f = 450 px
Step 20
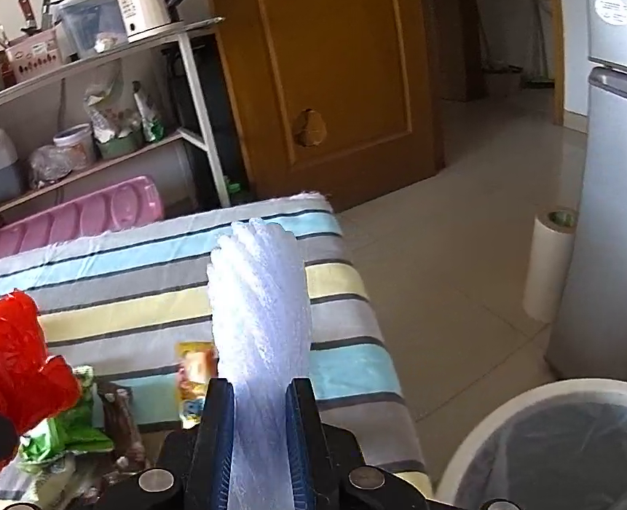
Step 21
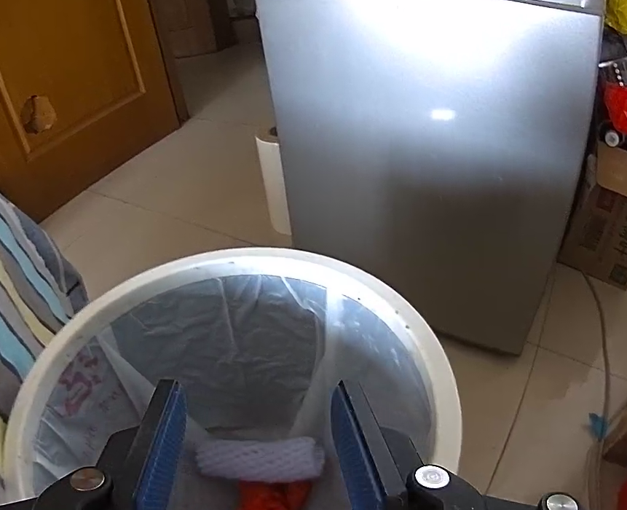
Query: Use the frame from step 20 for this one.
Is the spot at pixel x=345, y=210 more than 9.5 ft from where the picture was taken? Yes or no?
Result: No.
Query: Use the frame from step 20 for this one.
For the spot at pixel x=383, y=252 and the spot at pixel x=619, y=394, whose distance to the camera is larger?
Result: The spot at pixel x=383, y=252.
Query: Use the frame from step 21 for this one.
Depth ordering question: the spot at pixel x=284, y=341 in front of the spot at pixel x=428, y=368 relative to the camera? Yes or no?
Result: No.
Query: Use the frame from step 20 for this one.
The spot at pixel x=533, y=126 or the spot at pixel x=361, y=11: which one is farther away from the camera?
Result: The spot at pixel x=533, y=126.
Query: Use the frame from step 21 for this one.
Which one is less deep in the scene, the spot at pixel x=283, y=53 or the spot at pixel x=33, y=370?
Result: The spot at pixel x=33, y=370.
